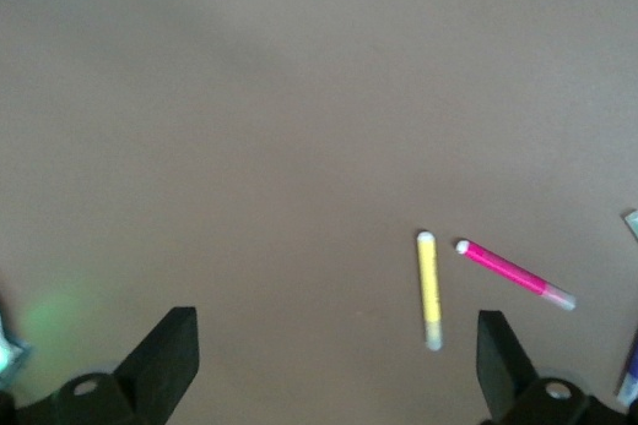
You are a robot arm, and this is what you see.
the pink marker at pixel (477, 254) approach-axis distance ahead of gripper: 0.30 m
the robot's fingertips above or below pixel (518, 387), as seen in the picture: above
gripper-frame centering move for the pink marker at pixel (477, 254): right 0.12 m / down 0.06 m
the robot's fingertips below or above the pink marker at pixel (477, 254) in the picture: below
